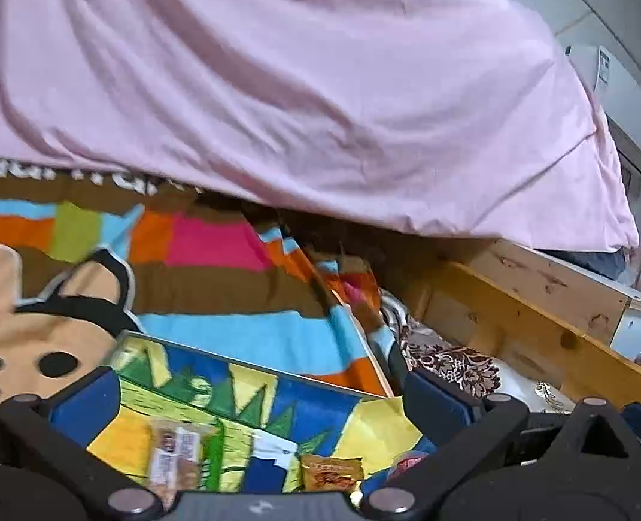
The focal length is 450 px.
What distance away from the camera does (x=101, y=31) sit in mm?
578

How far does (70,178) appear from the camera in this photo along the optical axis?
530mm

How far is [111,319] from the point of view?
0.455 metres

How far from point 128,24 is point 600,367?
2.788 feet

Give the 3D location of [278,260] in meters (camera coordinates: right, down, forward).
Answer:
(-0.058, 0.000, 0.607)

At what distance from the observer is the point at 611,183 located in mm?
751

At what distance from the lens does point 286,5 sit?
631 mm

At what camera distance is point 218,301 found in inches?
20.92

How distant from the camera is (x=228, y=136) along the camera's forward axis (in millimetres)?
625

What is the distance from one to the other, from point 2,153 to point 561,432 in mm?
693

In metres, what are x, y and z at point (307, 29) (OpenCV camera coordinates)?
(-0.012, -0.364, 0.634)

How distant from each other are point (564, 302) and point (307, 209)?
416 mm

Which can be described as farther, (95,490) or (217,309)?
(217,309)

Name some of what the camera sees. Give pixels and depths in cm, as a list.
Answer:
- striped blanket (200,291): 52.5 cm
- pink sheet (200,46): 60.8 cm
- bright picture board (236,405): 44.9 cm

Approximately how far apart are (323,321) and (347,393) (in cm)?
13.4

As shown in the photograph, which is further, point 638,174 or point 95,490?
point 638,174

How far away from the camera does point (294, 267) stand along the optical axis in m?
0.659

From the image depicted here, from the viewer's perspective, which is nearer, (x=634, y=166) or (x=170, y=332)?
(x=170, y=332)
